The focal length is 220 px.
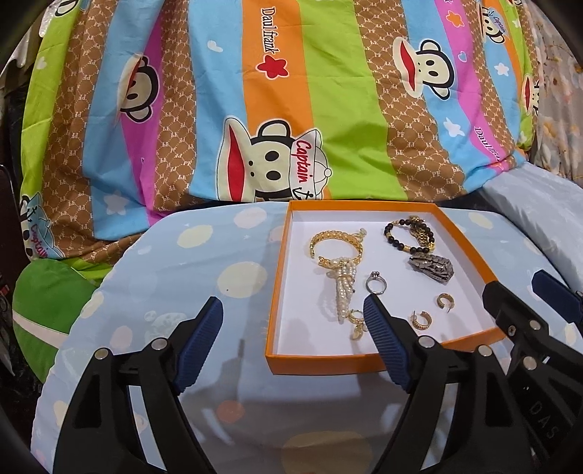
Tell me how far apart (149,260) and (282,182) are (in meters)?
0.256

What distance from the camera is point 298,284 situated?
20.8 cm

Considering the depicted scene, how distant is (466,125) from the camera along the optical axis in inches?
15.56

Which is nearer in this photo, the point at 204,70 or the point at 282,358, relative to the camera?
the point at 282,358

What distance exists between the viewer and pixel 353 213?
0.951ft

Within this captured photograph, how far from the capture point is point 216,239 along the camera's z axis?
0.280 m

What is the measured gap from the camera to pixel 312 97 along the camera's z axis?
1.271ft

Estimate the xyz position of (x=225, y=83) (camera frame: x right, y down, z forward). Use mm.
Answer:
(-129, -298, 349)

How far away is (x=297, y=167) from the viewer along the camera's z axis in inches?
16.13

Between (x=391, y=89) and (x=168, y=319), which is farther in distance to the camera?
(x=391, y=89)

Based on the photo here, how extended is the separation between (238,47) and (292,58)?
11.9 centimetres

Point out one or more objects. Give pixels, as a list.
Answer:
- bead bracelet [407, 233]
- ring [376, 282]
- orange box [383, 362]
- gold bracelet [336, 242]

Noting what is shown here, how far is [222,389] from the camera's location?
12.6cm

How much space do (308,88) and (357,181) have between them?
8.63 inches

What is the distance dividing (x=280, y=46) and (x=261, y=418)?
59.4 centimetres

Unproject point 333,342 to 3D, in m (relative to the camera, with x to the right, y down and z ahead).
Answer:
(0.032, 0.080, 0.156)

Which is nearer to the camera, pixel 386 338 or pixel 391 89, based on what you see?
pixel 386 338

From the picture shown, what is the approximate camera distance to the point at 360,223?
0.947 feet
